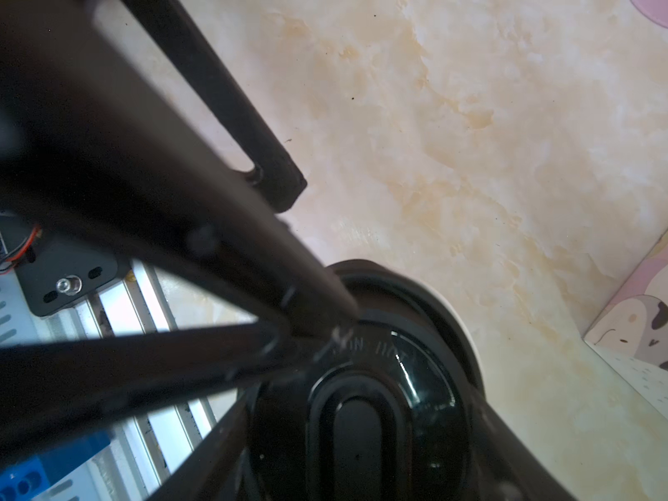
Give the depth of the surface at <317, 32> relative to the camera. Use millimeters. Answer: 219 mm
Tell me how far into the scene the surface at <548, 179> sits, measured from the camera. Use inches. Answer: 7.8 in
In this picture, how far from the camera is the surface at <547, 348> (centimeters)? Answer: 19.5 cm
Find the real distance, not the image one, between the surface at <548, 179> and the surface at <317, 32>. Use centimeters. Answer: 21.0 cm
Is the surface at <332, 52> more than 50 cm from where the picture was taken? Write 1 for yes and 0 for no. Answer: 0
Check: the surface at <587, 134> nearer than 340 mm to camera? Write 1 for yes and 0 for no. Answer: 1
